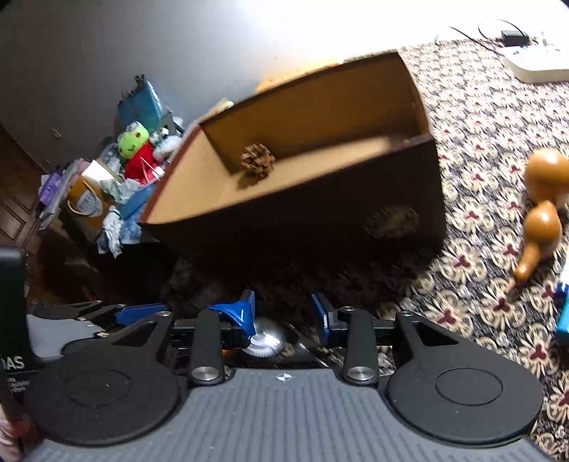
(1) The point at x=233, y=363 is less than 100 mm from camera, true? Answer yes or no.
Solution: No.
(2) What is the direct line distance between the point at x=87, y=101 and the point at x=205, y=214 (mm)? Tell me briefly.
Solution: ~1187 mm
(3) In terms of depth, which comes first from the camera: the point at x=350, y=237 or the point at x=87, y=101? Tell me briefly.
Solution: The point at x=350, y=237, by the look of it.
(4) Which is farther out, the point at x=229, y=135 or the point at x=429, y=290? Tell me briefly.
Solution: The point at x=229, y=135 is deeper.
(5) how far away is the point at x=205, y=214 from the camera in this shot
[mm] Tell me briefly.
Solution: Roughly 206 mm.
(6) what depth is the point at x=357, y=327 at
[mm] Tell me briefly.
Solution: It's 83 mm away.
